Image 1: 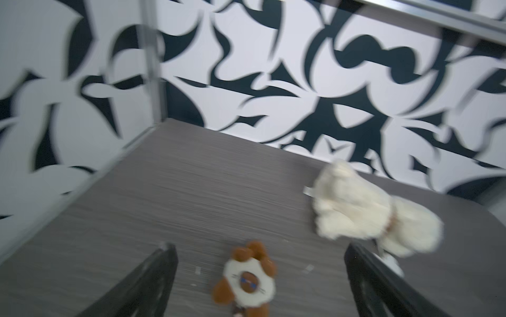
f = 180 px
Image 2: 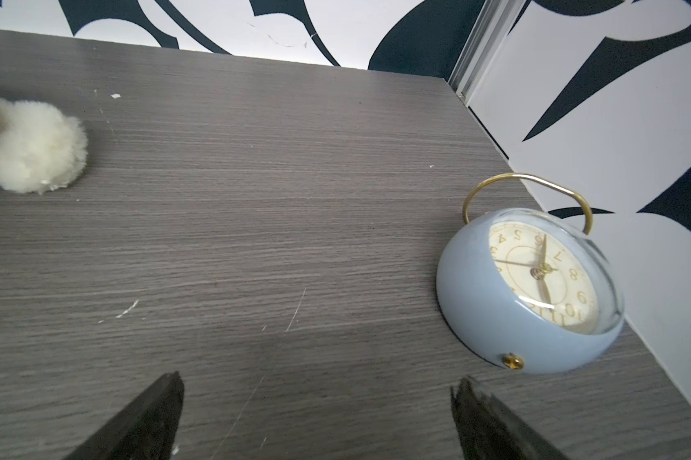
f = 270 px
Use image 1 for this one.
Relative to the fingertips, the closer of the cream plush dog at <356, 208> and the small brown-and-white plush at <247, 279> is the small brown-and-white plush.
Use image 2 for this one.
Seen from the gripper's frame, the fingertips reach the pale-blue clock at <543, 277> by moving 11.6 centimetres to the right, 0.1 centimetres up and 6.0 centimetres forward.
